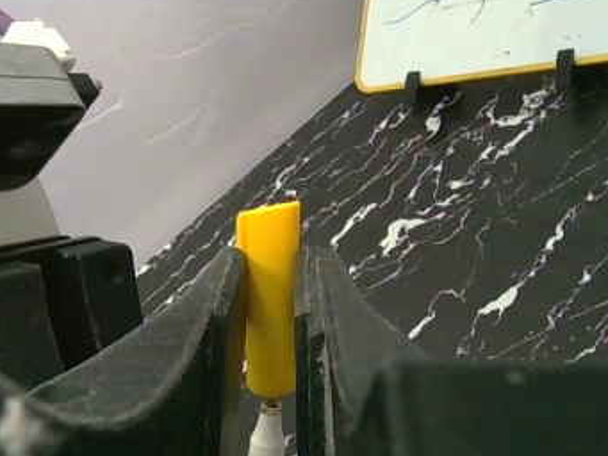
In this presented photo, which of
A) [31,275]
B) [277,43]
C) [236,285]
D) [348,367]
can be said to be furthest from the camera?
[277,43]

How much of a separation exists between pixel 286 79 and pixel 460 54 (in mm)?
230

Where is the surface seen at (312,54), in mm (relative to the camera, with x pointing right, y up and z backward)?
(10, 198, -788)

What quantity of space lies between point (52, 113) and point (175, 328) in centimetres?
11.6

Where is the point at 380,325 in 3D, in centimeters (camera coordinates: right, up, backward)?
(1.1, -1.3, -9.8)

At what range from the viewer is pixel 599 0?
21.18 inches

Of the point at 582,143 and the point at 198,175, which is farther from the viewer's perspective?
the point at 198,175

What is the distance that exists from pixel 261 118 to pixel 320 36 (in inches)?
4.55

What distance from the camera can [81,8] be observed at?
664mm

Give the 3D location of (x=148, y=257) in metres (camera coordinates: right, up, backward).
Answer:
(-0.168, -0.031, -0.766)

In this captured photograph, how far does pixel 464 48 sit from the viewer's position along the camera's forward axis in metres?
0.617

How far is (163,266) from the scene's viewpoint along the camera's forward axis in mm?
714

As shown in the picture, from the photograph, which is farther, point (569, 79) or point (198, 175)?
point (198, 175)

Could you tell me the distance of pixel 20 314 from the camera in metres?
0.188

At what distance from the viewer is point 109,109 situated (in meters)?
0.706

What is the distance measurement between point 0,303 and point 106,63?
552mm

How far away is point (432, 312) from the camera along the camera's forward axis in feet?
1.550

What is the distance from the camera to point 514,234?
19.05 inches

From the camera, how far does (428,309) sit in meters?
0.477

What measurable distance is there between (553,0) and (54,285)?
0.497 metres

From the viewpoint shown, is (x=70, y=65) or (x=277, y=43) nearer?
(x=70, y=65)

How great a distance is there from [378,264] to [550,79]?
0.742ft

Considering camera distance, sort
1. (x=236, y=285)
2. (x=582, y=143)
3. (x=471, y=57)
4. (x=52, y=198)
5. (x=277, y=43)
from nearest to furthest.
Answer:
(x=236, y=285) < (x=582, y=143) < (x=471, y=57) < (x=52, y=198) < (x=277, y=43)
